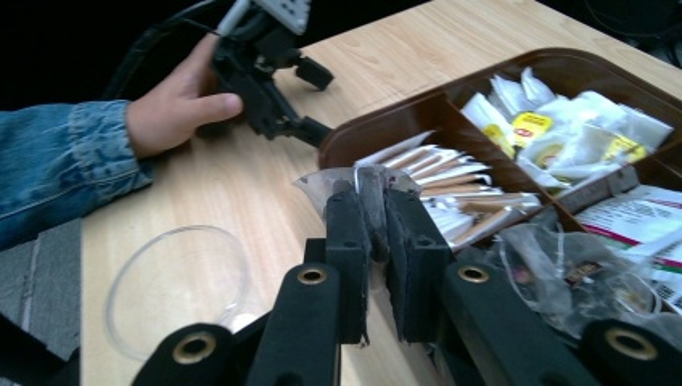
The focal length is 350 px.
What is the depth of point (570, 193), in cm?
22.8
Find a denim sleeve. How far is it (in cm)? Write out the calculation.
Pixel: (69, 166)
Edge pixels: (40, 106), (78, 215)
Span in pixels = √((78 − 40)² + (215 − 106)²) = 115 px
Physical span ≈ 9.6 cm
Depth = focal length × physical span ÷ span in pixels = 350 × 9.6 ÷ 115 = 29.2 cm
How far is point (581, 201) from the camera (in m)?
0.243
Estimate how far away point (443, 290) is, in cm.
7.4
